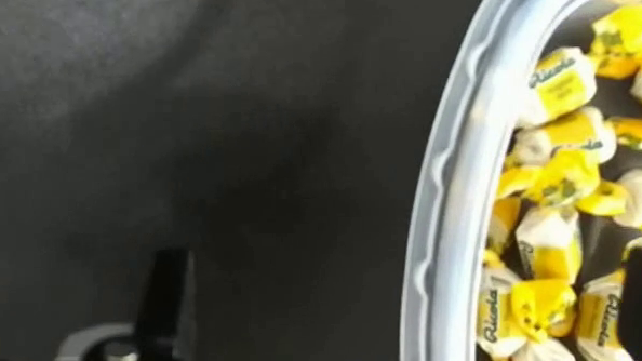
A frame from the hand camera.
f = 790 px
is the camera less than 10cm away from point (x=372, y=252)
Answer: No.
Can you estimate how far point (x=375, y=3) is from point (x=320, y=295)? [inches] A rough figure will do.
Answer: About 3in.
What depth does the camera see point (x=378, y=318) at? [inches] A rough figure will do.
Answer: About 9in.
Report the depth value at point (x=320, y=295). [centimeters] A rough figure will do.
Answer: About 22cm.
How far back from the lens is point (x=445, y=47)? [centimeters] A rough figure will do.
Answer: About 22cm.
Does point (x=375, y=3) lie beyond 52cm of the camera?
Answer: No.
